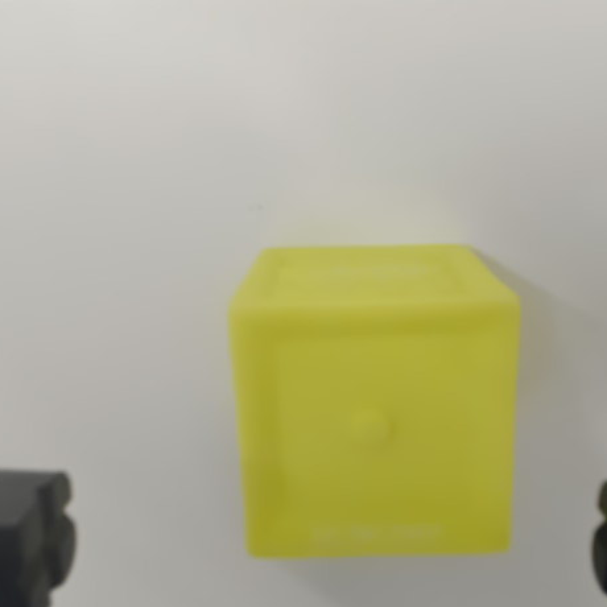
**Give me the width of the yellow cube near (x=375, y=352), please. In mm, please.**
56 millimeters.

